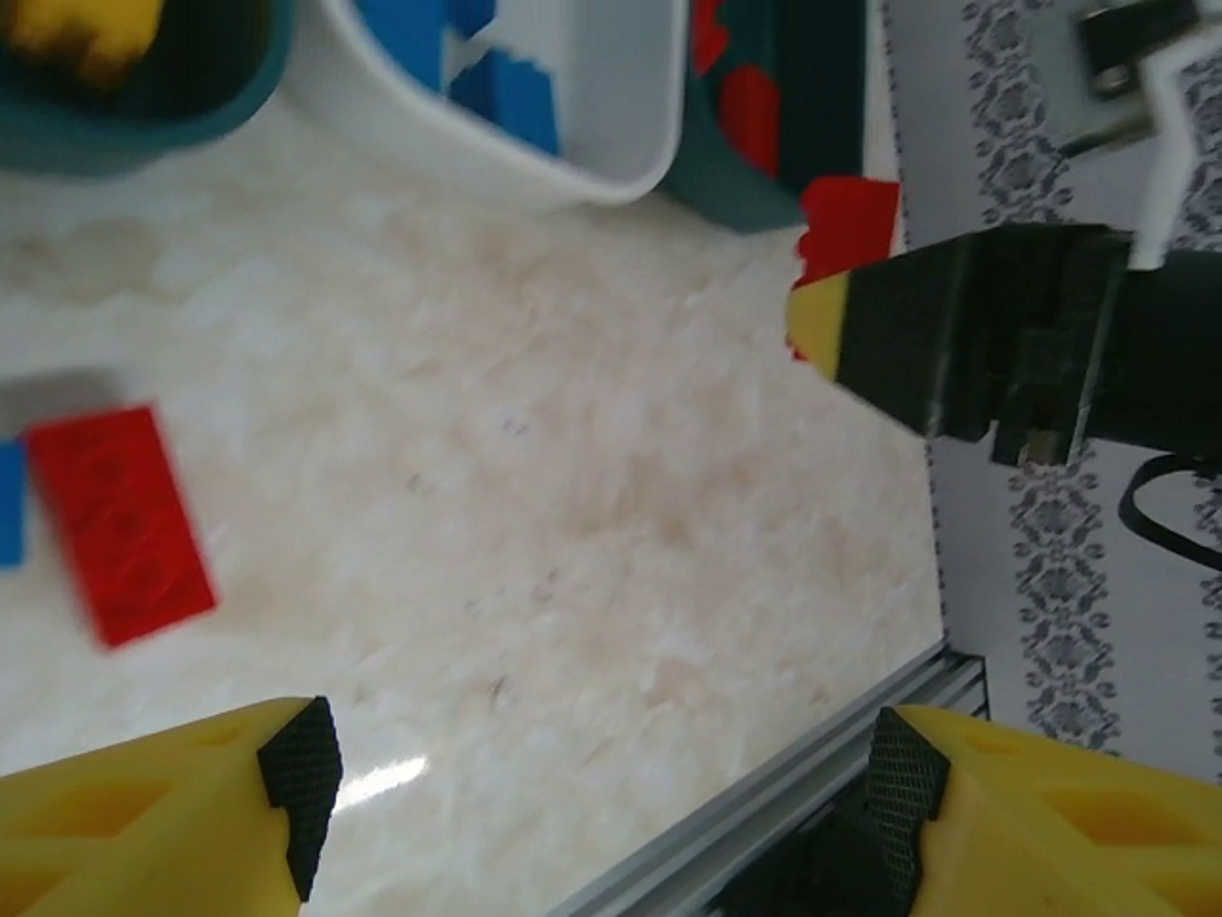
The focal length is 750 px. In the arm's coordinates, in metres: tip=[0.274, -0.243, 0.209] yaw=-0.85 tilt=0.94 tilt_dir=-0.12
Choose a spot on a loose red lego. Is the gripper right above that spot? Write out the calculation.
Loose red lego: at (119, 520)
Going straight down, the gripper lands at: (171, 629)
Error right in the picture ≈ -0.015 m
Error up in the picture ≈ 0.031 m
Picture right, in the arm's axes = (cos(yaw), sin(yaw)) = (cos(-0.85), sin(-0.85)) = (0.660, -0.751)
Picture up, in the arm's axes = (-sin(yaw), cos(yaw)) = (0.751, 0.660)
Move = error right × picture right + error up × picture up = -0.015 × (0.660, -0.751) + 0.031 × (0.751, 0.660) = (0.013, 0.032) m
Goal = tip + move = (0.274, -0.243) + (0.013, 0.032) = (0.287, -0.211) m
Length of the move = √(0.013² + 0.032²) = 0.035 m
Lined up (within 0.02 m)? 0.035 ≥ 0.02, so no
